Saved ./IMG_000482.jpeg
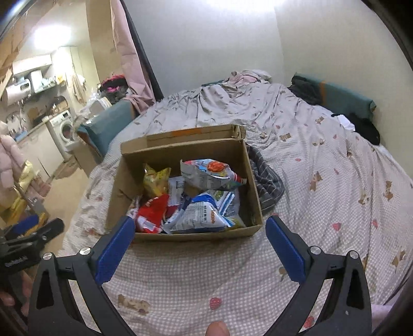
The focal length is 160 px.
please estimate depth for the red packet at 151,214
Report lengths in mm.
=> Maybe 302 mm.
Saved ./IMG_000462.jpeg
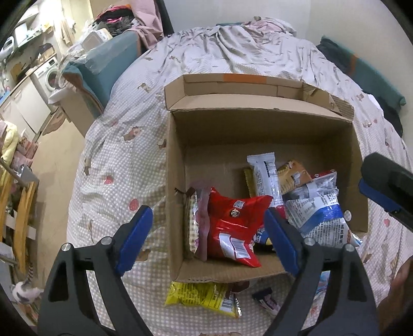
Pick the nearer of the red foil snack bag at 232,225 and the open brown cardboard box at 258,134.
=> The red foil snack bag.
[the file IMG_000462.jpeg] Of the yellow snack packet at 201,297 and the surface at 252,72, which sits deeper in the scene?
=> The surface at 252,72 is the more distant one.
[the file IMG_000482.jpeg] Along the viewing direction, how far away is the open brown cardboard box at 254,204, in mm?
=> Its depth is about 262 mm.
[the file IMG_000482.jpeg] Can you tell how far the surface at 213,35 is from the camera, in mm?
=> About 1193 mm from the camera.
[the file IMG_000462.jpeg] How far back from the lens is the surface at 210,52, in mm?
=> Looks like 671 mm.
